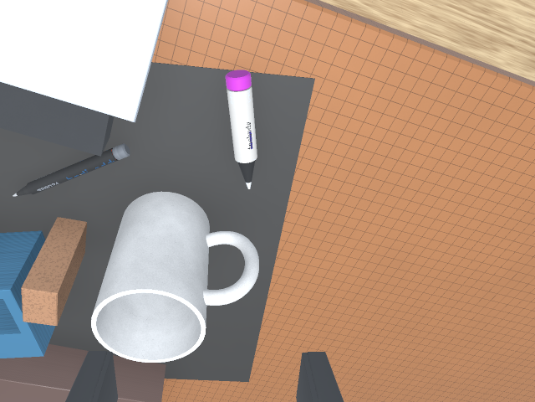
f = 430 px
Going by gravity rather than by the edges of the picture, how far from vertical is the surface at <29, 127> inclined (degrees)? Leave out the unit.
90
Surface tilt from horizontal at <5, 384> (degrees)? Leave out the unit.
1
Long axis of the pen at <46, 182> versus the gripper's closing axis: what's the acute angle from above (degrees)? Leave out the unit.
25
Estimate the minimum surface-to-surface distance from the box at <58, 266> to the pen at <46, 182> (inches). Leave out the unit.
1
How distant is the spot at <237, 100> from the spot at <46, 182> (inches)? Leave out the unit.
6
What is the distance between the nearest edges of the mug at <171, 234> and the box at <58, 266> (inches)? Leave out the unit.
1
